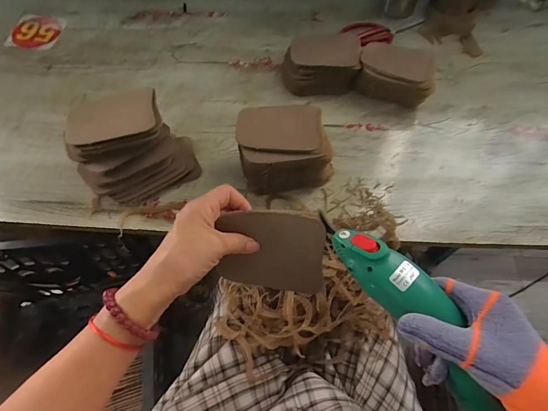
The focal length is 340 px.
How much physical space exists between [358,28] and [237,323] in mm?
643

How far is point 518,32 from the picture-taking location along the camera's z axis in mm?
750

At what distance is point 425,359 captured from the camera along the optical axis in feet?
0.943

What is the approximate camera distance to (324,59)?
0.608 meters

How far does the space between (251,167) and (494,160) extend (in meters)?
0.408

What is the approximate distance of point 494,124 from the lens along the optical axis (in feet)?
2.006

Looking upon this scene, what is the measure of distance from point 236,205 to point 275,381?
227mm

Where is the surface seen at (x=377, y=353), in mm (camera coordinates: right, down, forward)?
(134, 192, 438)

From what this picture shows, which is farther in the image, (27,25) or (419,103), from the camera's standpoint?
(27,25)

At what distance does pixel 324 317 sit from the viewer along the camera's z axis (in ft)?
1.368

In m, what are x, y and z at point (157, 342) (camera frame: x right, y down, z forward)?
(-0.205, 0.242, 0.597)

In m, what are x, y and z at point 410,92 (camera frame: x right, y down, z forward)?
(0.236, -0.195, 0.585)

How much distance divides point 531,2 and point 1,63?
117.1 centimetres

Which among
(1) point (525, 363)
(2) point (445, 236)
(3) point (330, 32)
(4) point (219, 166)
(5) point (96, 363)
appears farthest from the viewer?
(3) point (330, 32)

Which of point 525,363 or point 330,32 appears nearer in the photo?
point 525,363

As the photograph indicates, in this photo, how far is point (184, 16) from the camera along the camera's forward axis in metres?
0.762

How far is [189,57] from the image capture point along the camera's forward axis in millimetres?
693

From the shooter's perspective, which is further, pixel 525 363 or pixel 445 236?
pixel 445 236

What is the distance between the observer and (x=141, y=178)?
1.606 ft

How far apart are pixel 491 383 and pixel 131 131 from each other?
0.447 meters

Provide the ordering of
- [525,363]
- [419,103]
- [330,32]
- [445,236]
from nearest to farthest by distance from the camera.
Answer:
[525,363], [445,236], [419,103], [330,32]

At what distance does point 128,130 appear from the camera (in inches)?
17.11

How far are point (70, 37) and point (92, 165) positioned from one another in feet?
1.509
